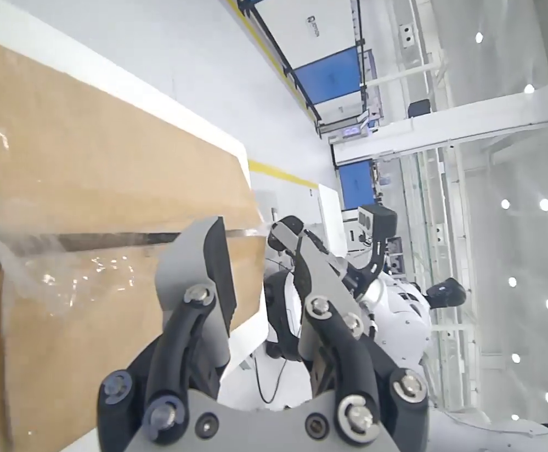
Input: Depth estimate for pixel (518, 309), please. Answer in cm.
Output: 692 cm
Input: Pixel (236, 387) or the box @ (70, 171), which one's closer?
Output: The box @ (70, 171)
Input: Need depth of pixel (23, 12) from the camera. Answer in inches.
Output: 11 in
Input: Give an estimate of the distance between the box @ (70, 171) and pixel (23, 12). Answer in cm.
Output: 31 cm
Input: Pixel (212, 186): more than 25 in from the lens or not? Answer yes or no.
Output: No
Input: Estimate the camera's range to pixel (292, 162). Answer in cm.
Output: 353 cm
